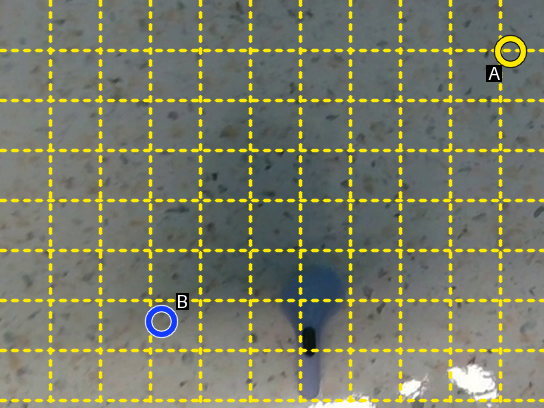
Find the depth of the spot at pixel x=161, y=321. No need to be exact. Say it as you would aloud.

one hundred thirty-one millimetres

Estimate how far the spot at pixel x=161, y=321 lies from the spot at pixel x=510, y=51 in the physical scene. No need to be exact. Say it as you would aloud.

one hundred nine millimetres

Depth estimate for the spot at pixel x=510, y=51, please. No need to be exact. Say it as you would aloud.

one hundred twenty-nine millimetres

